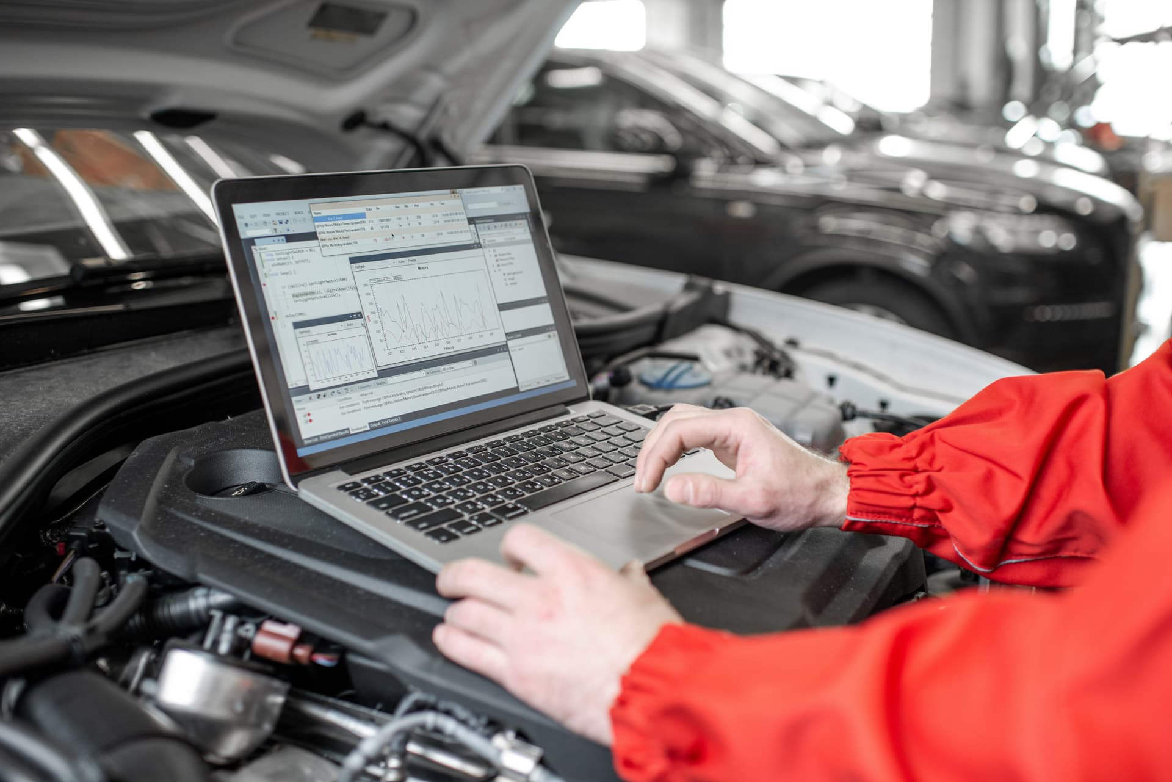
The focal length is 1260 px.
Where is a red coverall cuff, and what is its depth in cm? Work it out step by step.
Pixel: (887, 489)
Endpoints: (859, 436), (923, 546)
Size in the image = sqrt((923 - 859)^2 + (546 - 436)^2) = 127 px
Real size ≈ 8.9 cm
Depth = focal length * real size / size in the image = 1260 * 8.9 / 127 = 88.3 cm
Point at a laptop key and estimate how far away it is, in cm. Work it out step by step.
Pixel: (566, 490)
Endpoints: (518, 504), (616, 477)
Size in the image = sqrt((616 - 518)^2 + (504 - 477)^2) = 102 px
Real size ≈ 6.9 cm
Depth = focal length * real size / size in the image = 1260 * 6.9 / 102 = 85.2 cm
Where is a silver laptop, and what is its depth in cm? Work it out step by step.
Pixel: (437, 367)
Endpoints: (226, 179), (653, 564)
Size in the image = sqrt((653 - 226)^2 + (564 - 179)^2) = 575 px
Real size ≈ 40.9 cm
Depth = focal length * real size / size in the image = 1260 * 40.9 / 575 = 89.6 cm
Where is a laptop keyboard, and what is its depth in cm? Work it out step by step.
Pixel: (503, 477)
Endpoints: (355, 499), (696, 449)
Size in the image = sqrt((696 - 355)^2 + (499 - 449)^2) = 345 px
Real size ≈ 23.6 cm
Depth = focal length * real size / size in the image = 1260 * 23.6 / 345 = 86.2 cm
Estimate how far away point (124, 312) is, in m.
1.092
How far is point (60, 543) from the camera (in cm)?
84.4
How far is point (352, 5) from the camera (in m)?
1.197
